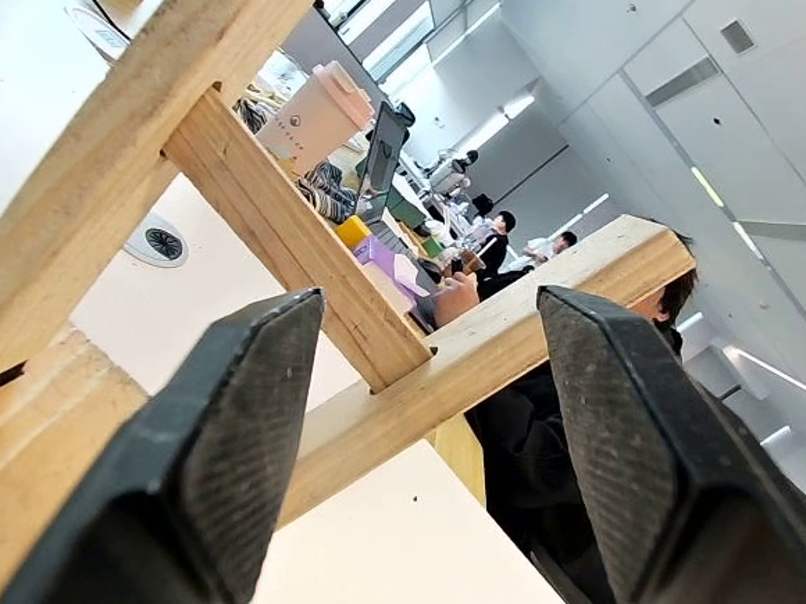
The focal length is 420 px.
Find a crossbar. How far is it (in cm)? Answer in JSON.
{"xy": [292, 258], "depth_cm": 14.8}
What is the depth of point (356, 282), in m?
0.149
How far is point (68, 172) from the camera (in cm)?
11.9
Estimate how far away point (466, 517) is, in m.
0.460
